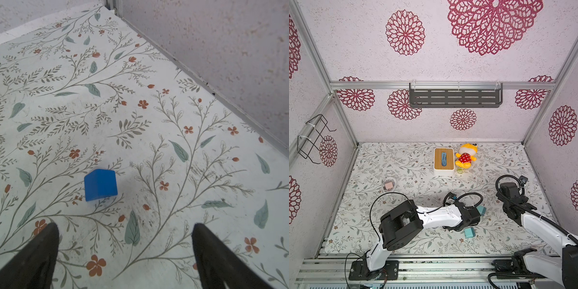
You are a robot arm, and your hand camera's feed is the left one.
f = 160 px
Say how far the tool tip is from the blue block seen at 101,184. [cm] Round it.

10

